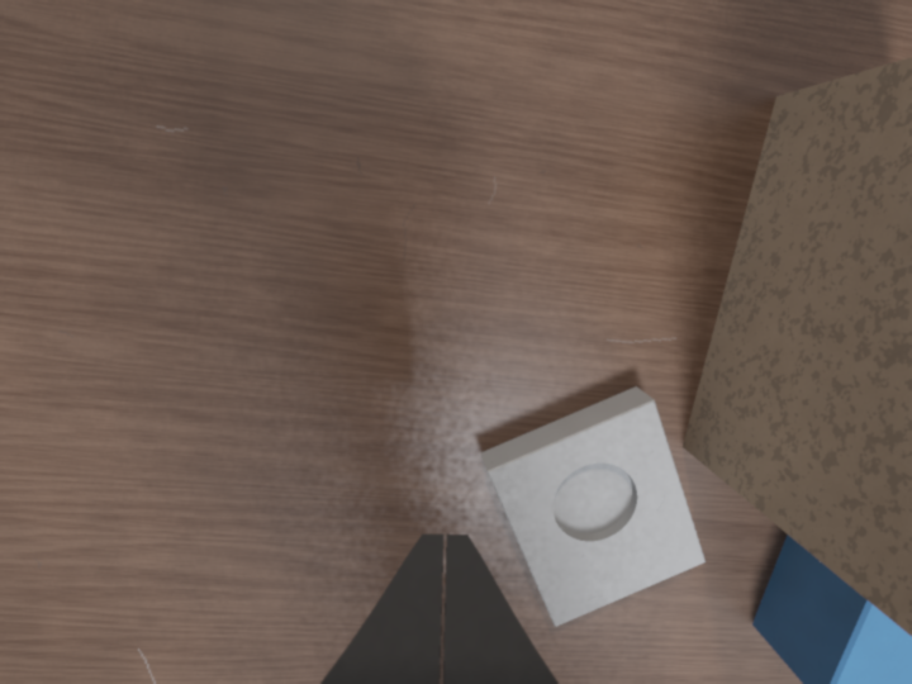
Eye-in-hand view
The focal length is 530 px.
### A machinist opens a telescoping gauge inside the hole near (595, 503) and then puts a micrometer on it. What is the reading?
About 1.2 in.

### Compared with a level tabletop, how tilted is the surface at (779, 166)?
About 90°.

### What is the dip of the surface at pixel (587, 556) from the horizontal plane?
About 0°.

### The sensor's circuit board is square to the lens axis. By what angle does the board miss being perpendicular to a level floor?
About 74°.

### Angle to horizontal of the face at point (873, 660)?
About 0°.

